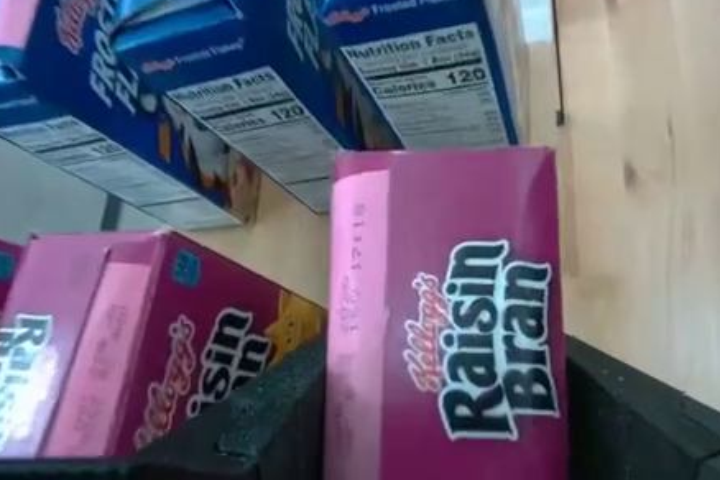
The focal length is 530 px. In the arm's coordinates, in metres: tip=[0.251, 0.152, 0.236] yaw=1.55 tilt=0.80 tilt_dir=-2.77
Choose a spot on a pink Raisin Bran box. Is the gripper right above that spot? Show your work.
Pink Raisin Bran box: pixel (444, 464)
Where the gripper would land: (441, 349)
Error right in the picture ≈ 0.007 m
Error up in the picture ≈ -0.022 m
Picture right, in the arm's axes = (cos(yaw), sin(yaw)) = (cos(1.55), sin(1.55)) = (0.021, 1.000)
Picture up, in the arm's axes = (-sin(yaw), cos(yaw)) = (-1.000, 0.021)
Move = error right × picture right + error up × picture up = 0.007 × (0.021, 1.000) + (-0.022) × (-1.000, 0.021) = (0.022, 0.007) m
New position = tip + move = (0.251, 0.152) + (0.022, 0.007) = (0.273, 0.159) m
Distance to move = √(0.022² + 0.007²) = 0.023 m
Lined up (within 0.02 m)? 0.023 ≥ 0.02, so no
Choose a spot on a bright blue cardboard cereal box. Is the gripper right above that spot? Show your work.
Bright blue cardboard cereal box: pixel (418, 12)
Where the gripper would land: (441, 349)
Error right in the picture ≈ 0.001 m
Error up in the picture ≈ 0.077 m
Picture right, in the arm's axes = (cos(yaw), sin(yaw)) = (cos(1.55), sin(1.55)) = (0.021, 1.000)
Picture up, in the arm's axes = (-sin(yaw), cos(yaw)) = (-1.000, 0.021)
Move = error right × picture right + error up × picture up = 0.001 × (0.021, 1.000) + 0.077 × (-1.000, 0.021) = (-0.077, 0.003) m
New position = tip + move = (0.251, 0.152) + (-0.077, 0.003) = (0.174, 0.155) m
Distance to move = √((-0.077)² + 0.003²) = 0.077 m
Lined up (within 0.02 m)? 0.077 ≥ 0.02, so no
